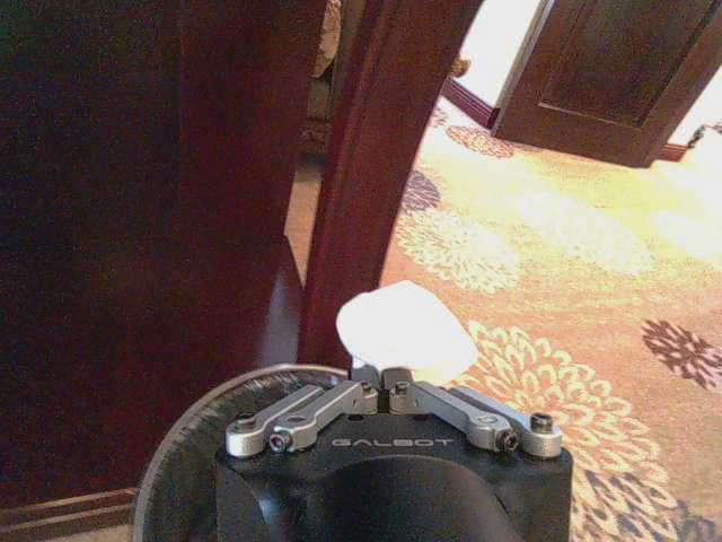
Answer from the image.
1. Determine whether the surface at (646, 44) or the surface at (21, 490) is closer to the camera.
surface at (21, 490)
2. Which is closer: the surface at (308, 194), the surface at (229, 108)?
surface at (229, 108)
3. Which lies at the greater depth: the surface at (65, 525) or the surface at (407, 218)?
surface at (407, 218)
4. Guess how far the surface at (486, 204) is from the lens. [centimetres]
134.9
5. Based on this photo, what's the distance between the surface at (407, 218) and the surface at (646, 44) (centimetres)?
137.3
